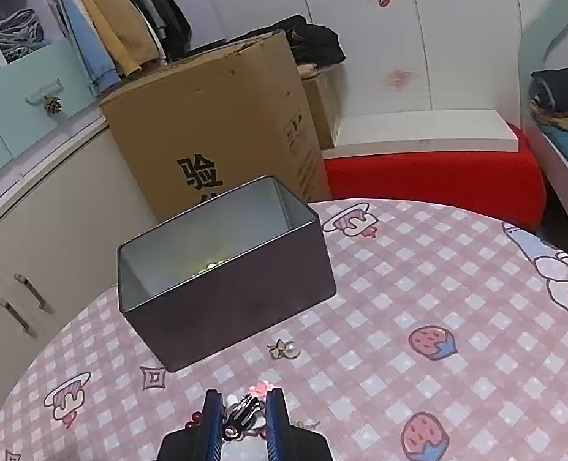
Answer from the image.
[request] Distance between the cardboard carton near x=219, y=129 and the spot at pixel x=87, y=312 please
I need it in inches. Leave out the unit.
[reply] 24.4
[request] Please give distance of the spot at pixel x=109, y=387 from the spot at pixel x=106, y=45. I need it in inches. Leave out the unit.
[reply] 41.1
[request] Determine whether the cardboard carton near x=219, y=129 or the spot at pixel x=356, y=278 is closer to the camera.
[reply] spot at pixel x=356, y=278
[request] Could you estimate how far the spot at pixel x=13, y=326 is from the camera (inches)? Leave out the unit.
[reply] 25.2
